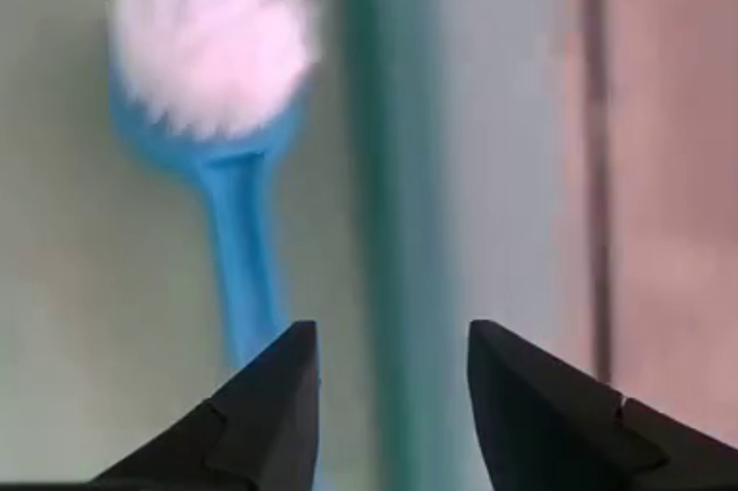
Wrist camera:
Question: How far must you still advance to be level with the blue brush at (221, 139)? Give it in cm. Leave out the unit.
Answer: 2.6

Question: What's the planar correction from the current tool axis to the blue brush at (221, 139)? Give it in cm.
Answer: left by 3.6; up by 3.3

